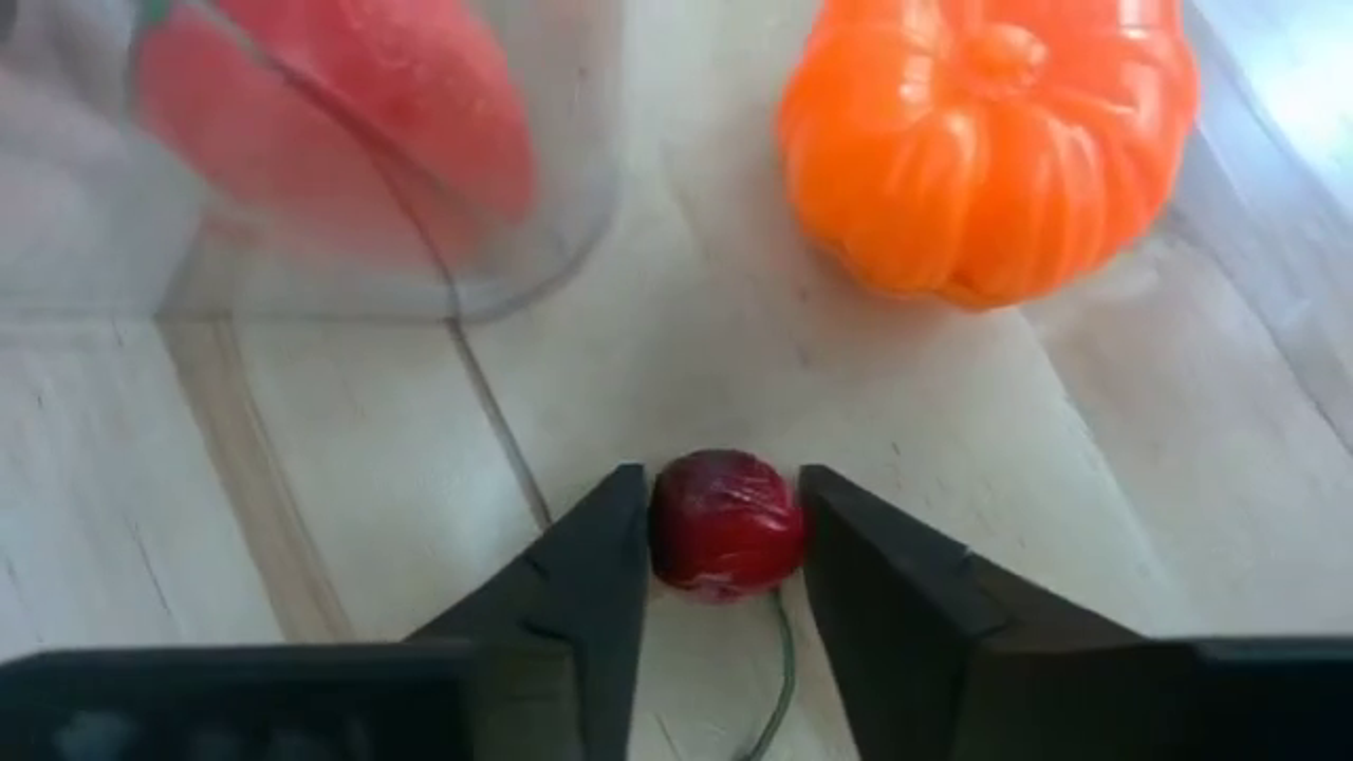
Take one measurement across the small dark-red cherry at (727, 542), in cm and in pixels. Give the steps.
Physical size ≈ 2.1 cm
Edge pixels: (727, 451), (727, 599)
Apparent size = 599 − 451 = 148 px
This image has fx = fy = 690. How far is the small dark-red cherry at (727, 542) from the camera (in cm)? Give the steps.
Distance from the camera = focal length × physical size ÷ apparent size = 690 × 2.1 ÷ 148 = 9.8 cm
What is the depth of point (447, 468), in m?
0.11
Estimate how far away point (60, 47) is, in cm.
12.0
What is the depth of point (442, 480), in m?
0.11
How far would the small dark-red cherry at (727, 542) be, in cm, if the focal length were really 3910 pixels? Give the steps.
Distance from the camera = focal length × physical size ÷ apparent size = 3910 × 2.1 ÷ 148 = 55.5 cm
